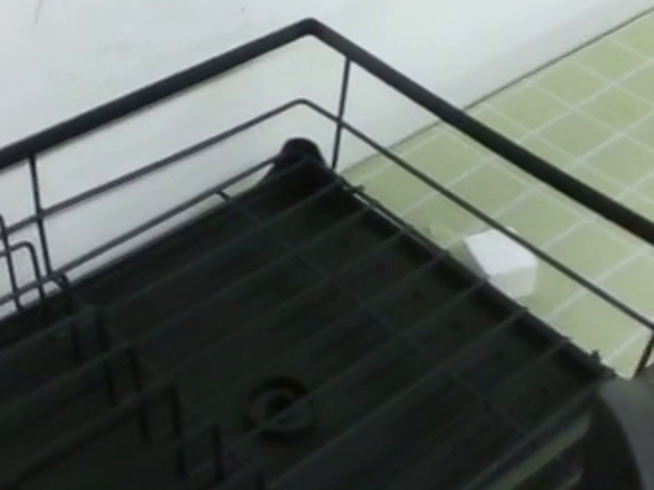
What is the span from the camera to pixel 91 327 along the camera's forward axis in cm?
66.2

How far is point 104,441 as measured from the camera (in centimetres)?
60.5

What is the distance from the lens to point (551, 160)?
0.819 metres

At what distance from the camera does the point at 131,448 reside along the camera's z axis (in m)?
0.602

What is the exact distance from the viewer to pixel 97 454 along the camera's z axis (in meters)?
0.598

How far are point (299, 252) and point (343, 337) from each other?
74 millimetres

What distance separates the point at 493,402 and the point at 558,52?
17.37 inches

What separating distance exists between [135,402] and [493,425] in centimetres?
18.7

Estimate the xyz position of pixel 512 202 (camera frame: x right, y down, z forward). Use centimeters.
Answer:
(12.3, -2.9, 78.6)

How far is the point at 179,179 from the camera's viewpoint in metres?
0.723

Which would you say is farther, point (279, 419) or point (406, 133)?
point (406, 133)

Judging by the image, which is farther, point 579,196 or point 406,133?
point 406,133

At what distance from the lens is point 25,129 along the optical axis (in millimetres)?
626

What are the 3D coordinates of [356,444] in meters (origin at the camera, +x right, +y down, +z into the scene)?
(0.015, 0.103, 0.608)

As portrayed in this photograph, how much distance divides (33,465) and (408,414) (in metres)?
0.196

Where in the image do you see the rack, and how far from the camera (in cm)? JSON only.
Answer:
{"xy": [12, 150], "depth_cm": 61.5}

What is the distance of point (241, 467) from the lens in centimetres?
59.3

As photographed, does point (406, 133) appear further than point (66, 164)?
Yes
